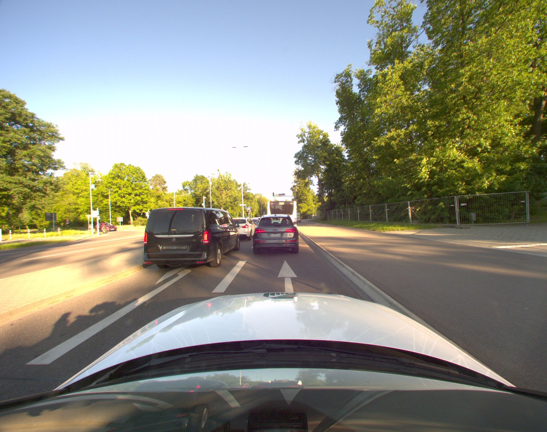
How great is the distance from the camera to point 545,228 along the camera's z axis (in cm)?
989

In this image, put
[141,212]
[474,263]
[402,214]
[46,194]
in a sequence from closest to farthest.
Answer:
[474,263], [402,214], [46,194], [141,212]

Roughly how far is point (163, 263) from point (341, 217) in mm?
37408

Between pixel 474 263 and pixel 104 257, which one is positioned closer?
pixel 474 263

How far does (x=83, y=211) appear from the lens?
67.5 metres

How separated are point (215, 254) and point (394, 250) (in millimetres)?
6002

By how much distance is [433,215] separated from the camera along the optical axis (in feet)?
48.9

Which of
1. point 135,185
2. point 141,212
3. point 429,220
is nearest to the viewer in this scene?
point 429,220

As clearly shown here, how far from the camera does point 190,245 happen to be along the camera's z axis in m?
5.50

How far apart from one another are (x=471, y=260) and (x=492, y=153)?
16.6m

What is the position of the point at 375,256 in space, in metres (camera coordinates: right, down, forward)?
(3.03, 1.28, 6.32)

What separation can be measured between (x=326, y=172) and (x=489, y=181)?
28617mm

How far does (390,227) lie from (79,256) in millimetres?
18046

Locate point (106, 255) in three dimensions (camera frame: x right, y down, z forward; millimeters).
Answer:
(-7362, 1728, 8810)

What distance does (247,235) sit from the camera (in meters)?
13.0

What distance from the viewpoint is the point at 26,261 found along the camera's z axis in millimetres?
8069

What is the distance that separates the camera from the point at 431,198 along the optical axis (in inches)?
686

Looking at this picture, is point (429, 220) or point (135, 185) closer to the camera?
point (429, 220)

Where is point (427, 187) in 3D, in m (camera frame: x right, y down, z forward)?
(12.69, -2.29, 17.29)

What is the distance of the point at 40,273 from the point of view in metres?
5.43

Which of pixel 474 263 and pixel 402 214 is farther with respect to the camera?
pixel 402 214

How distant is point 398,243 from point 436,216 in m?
8.98

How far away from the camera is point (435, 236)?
32.9 ft
